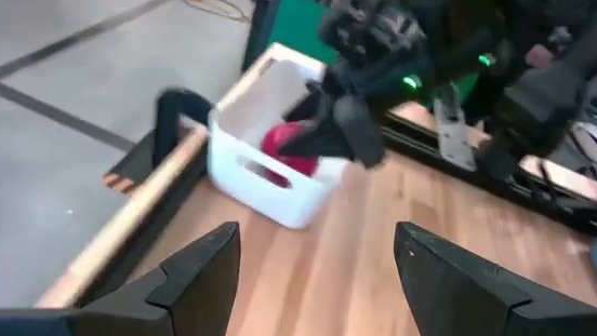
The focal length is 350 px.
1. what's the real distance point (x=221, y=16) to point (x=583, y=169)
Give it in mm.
Straight line: 2837 mm.
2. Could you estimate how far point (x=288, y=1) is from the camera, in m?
1.403 m from the camera.
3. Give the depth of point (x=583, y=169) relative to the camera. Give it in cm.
It's roughly 240.3 cm from the lens.
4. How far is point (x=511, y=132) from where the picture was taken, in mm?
The camera is 480 mm from point (x=511, y=132).
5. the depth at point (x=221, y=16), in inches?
Somewhere near 109.1 in.
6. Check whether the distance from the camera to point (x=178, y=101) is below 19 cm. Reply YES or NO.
NO
